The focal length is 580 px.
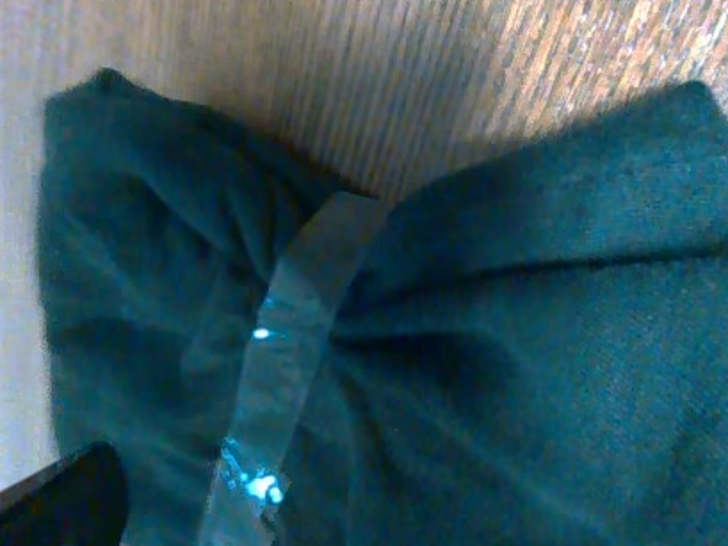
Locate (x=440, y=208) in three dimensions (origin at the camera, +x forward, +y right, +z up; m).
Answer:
(0.094, 0.013, 0.011)

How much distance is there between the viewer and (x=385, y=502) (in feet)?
0.312

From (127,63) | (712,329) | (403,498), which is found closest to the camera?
(712,329)

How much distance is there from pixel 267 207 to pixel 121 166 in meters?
0.030

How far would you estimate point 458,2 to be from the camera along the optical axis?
0.312 ft

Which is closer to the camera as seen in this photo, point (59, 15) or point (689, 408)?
point (689, 408)

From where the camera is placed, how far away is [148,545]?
0.425 feet

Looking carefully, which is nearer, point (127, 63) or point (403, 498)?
point (403, 498)

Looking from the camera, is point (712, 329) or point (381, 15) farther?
point (381, 15)

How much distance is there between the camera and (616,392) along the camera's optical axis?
0.078 metres

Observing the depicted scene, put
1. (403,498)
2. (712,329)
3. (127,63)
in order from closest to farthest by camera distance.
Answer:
1. (712,329)
2. (403,498)
3. (127,63)

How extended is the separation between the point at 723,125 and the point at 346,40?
66mm

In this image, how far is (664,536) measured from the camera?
0.078m

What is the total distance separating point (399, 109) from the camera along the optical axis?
10.6 centimetres

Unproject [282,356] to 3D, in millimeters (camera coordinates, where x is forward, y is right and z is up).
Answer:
(99, -14, -14)

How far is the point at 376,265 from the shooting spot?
0.312 ft

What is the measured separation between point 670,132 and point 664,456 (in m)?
0.045

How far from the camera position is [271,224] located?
3.98 inches

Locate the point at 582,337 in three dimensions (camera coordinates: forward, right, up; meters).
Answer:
(0.080, 0.031, -0.009)

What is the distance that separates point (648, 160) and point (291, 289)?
58mm

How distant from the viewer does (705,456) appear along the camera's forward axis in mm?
75
